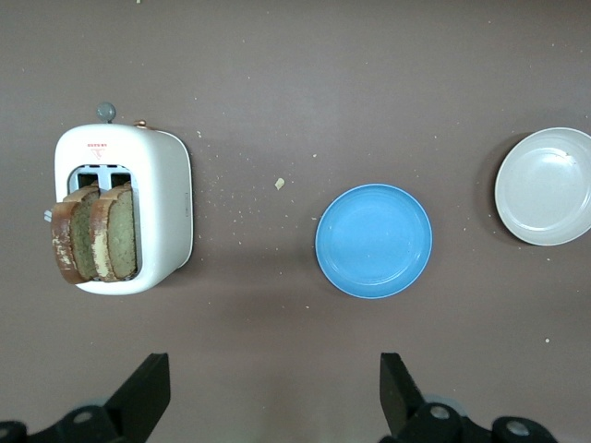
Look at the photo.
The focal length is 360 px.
> In three-dimensional space, how far apart are the spot at <361, 45> and the spot at <32, 385> in centimetres? A rough figure will do. Don't use digits.
Eighty-four centimetres
> Quick one: depth of the spot at <359, 383> in centimetres? A rough figure will do. Don't use digits.
Sixty-seven centimetres
> the depth at the spot at <32, 385> in centimetres? A rough figure will do. Don't use digits.
Sixty-six centimetres
> Can you estimate how far the spot at <447, 65> is from the spot at <346, 331> in centimetres? A rough figure will do. Don't use digits.
Forty-nine centimetres
> What's the depth to the spot at <346, 331> in centimetres? A rough figure will do. Don't use digits.
Sixty-five centimetres
